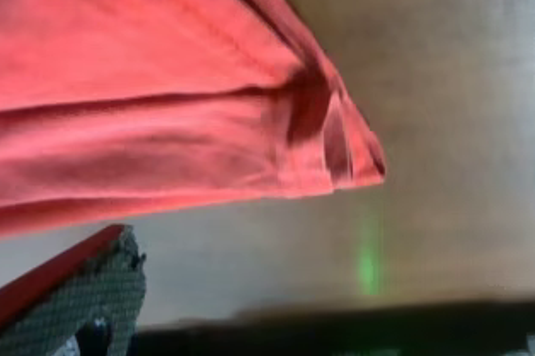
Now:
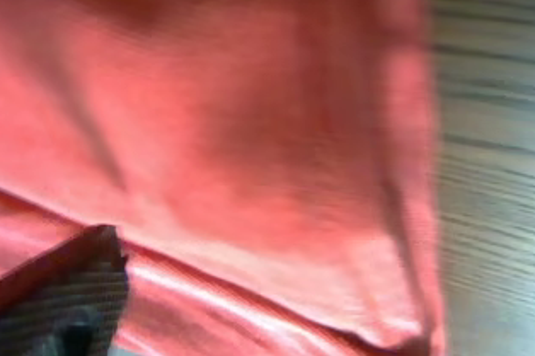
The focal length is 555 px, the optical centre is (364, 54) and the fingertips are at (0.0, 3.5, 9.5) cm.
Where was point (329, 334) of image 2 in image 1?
[233, 96]
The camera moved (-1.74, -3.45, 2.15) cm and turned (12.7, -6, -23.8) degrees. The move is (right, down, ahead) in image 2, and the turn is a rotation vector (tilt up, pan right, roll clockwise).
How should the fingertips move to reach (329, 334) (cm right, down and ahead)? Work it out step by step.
In image 1: (233, 96)
Lens distortion: small
Without the rotation = (233, 96) rotated by (-12.7, 6, 23.8) degrees = (257, 172)
Disparity in y = 172 - 334 = -162 px
Pixels from centre = 172 - 54 = 118 px
Depth = (focal length * move down - pixels from centre * move ahead) / disparity = (555 * (-3.45) - 118 * 2.15) / (-162) = (-1914.75 - 253.7) / (-162) = -2168.45 / (-162) = 13.4 cm
Right of the camera = (x - centre x) * depth / focal length = (329 - 364) * 13.4 / 555 = -0.8 cm
Down from the camera = (y - centre y) * depth / focal length = (334 - 54) * 13.4 / 555 = 6.8 cm
From the fingertips = (right, down, depth) - fingertips = (-0.8, 6.8, 13.4) - (0.0, 3.5, 9.5) = (-0.8, 3.3, 3.9) cm
Between the fingers? no
